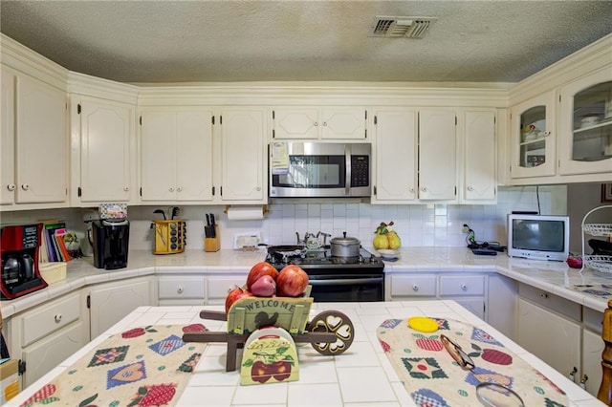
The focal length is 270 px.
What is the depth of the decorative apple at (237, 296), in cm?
77.7
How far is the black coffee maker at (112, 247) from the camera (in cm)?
187.3
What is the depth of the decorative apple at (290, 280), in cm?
76.1
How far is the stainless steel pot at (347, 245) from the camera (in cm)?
212.9
